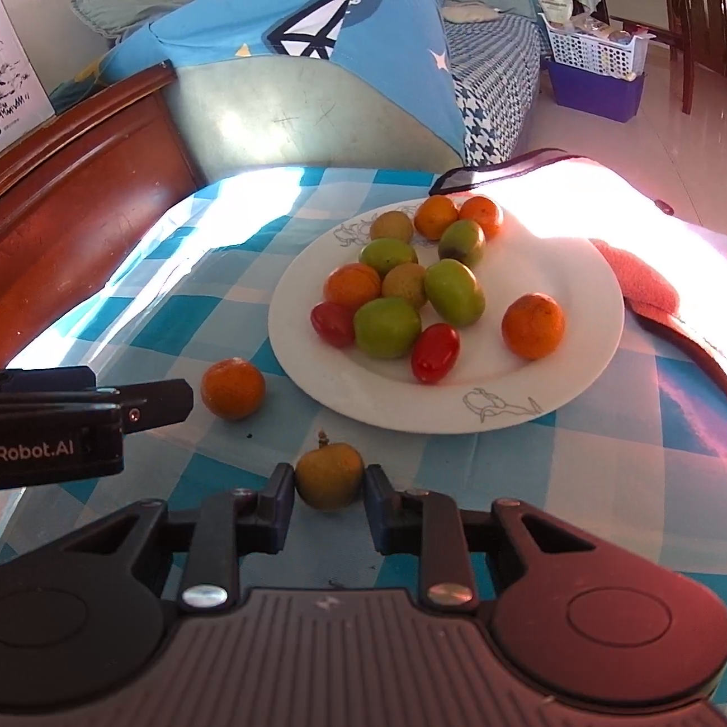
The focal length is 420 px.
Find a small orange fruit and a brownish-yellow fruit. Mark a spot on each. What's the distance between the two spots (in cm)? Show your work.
Small orange fruit: at (232, 388), depth ~ 19.9 cm
Brownish-yellow fruit: at (329, 476), depth ~ 13.5 cm
Offset across the image ~ 5.4 cm
Depth offset = 19.9 - 13.5 = 6.4 cm
Straight-line distance = sqrt(offset across the image**2 + depth offset**2) = sqrt(5.4**2 + 6.4**2) = 8.4 cm
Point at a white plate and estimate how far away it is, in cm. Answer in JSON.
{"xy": [579, 358], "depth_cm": 16.6}
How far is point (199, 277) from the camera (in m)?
0.321
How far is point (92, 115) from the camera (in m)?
0.296
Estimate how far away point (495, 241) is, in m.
0.245
